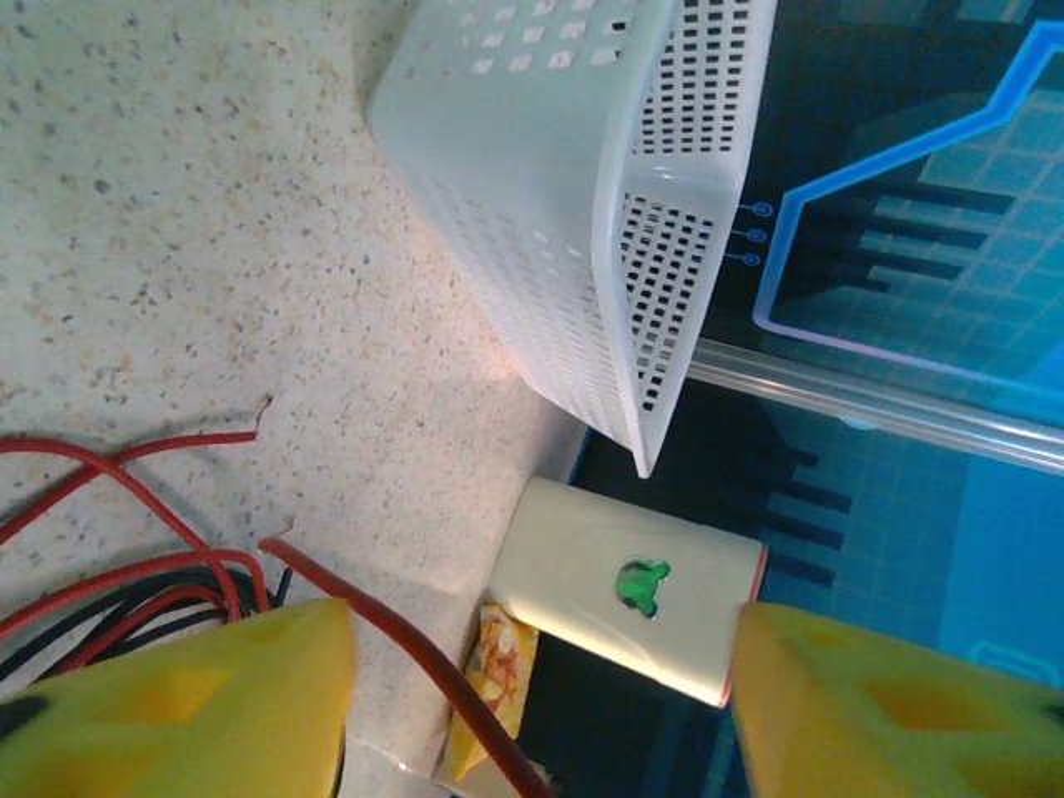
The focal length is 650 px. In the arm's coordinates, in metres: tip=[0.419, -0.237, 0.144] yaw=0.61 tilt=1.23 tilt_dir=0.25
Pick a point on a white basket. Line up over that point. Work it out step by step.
White basket: at (567, 137)
Going straight down, the gripper lands: left of the image
Error right in the image: about 0.119 m
Error up in the image: about 0.015 m
Image right, in the arm's axes = (cos(yaw), sin(yaw)) = (cos(0.61), sin(0.61)) = (0.820, 0.573)
Image up, in the arm's axes = (-sin(yaw), cos(yaw)) = (-0.573, 0.820)
Move = error right * image right + error up * image up = 0.119 * (0.820, 0.573) + 0.015 * (-0.573, 0.820) = (0.089, 0.080) m
Goal = tip + move = (0.419, -0.237) + (0.089, 0.080) = (0.508, -0.157) m
Distance to move = sqrt(0.089^2 + 0.080^2) = 0.120 m
Lined up already (within 0.02 m)? 0.120 >= 0.02, so no
